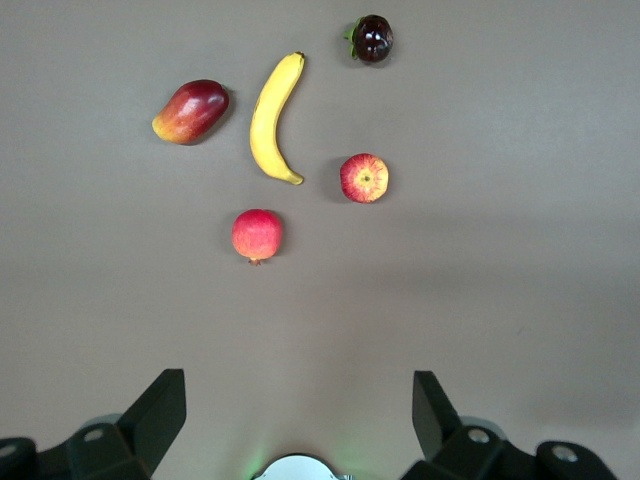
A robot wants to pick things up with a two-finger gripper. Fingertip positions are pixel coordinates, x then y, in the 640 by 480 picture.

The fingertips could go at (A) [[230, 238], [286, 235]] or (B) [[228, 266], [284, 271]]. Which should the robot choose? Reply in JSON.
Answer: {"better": "A", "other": "misses"}

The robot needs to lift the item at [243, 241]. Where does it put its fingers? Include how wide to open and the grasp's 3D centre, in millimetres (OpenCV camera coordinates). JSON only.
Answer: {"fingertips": [[236, 213], [279, 252]], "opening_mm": 90, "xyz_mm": [-101, -17, 604]}

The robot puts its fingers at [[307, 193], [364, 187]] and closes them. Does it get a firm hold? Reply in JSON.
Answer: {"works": false, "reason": "finger_hits_object"}

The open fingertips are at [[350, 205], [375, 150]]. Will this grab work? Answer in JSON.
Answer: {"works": true}

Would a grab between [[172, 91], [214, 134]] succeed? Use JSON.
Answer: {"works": true}

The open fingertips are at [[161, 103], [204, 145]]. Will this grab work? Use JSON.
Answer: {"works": true}

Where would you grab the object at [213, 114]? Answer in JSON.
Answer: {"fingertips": [[172, 91], [214, 134]]}

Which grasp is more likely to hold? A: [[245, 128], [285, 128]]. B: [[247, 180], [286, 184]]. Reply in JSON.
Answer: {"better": "A", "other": "slips"}

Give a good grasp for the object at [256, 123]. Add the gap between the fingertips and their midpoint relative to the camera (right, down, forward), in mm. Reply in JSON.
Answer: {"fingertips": [[248, 119], [287, 120]], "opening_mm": 60, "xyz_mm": [-85, -190, 593]}

